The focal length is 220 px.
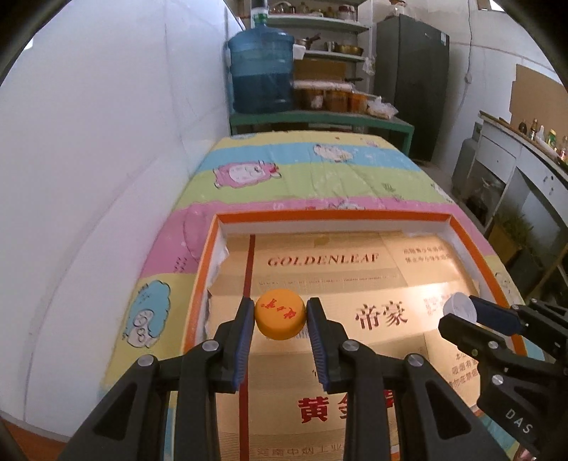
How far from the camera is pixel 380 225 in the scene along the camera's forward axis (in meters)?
0.24

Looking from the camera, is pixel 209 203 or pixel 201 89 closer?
pixel 209 203

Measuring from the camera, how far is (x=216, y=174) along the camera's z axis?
1.208 feet

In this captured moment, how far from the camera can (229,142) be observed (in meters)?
0.52

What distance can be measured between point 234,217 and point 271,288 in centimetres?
8.8

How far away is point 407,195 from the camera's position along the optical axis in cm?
31.5

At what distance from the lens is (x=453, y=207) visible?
29.8 centimetres

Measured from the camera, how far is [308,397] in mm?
124

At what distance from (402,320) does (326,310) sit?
0.07 meters

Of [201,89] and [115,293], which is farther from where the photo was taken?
[201,89]

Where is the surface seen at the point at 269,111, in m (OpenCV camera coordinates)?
(-0.049, -0.541, 0.748)

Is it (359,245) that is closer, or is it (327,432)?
(327,432)

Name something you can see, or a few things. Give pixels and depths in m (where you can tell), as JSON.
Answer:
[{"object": "blue water jug", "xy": [261, 74]}, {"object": "dark refrigerator", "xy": [412, 78]}, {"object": "orange-rimmed shallow box", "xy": [330, 215], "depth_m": 0.227}, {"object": "striped cartoon-print cloth", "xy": [302, 177], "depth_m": 0.346}, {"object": "green bench", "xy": [319, 119], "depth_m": 0.752}, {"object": "orange bottle cap", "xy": [281, 317], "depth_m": 0.113}]

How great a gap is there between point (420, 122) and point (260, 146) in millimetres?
1878

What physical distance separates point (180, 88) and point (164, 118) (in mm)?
102

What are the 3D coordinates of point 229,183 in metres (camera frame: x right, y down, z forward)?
(-0.084, -0.105, 0.339)

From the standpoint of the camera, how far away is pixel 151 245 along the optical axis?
0.815 ft

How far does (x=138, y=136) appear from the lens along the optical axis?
0.670ft
